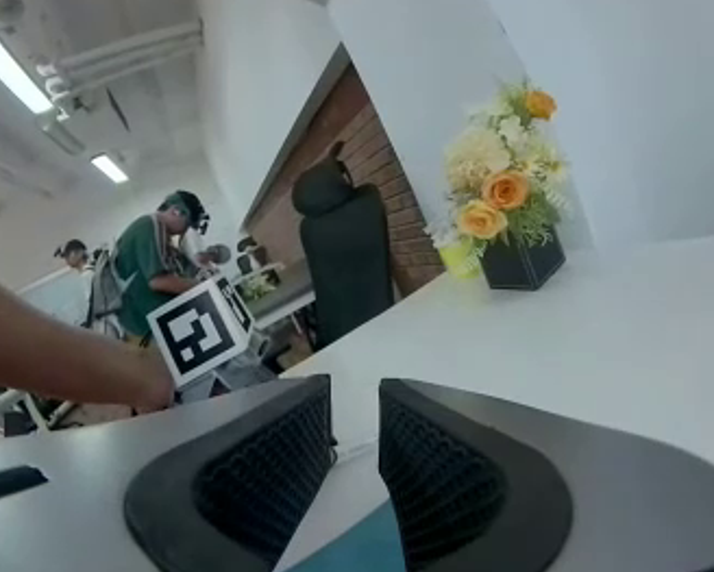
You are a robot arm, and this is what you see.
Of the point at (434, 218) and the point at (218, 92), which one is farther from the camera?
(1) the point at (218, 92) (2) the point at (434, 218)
(1) the point at (218, 92)
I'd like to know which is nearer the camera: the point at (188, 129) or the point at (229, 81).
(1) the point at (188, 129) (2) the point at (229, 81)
(2) the point at (229, 81)
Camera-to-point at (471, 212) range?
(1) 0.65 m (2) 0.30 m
(2) 0.30 m
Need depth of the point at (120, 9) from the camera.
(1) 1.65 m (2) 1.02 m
(1) 1.65 m
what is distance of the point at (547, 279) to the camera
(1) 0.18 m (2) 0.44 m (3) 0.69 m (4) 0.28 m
(2) 0.44 m
